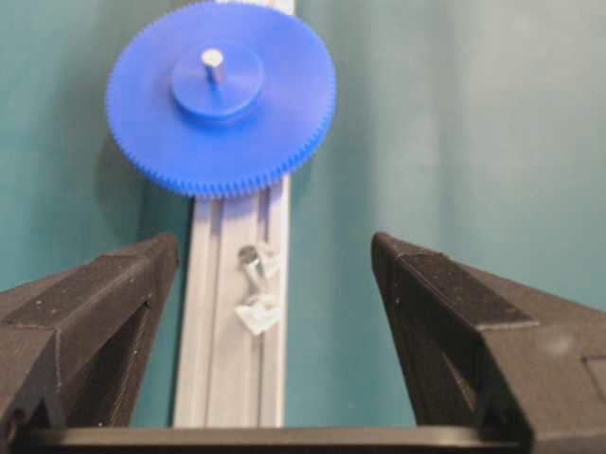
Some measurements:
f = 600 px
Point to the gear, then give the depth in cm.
(190, 132), 39.1 cm
